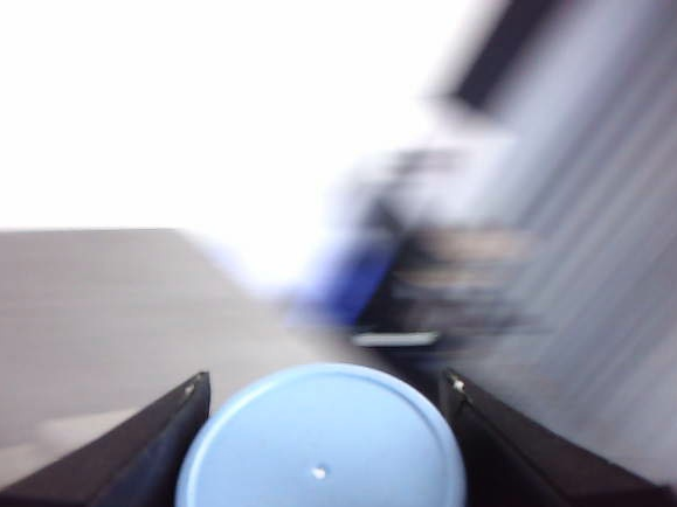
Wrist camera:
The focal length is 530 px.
### How far away does the light blue ribbed cup sit from the point where this was shot (inches)? A rough figure will do.
4 inches.

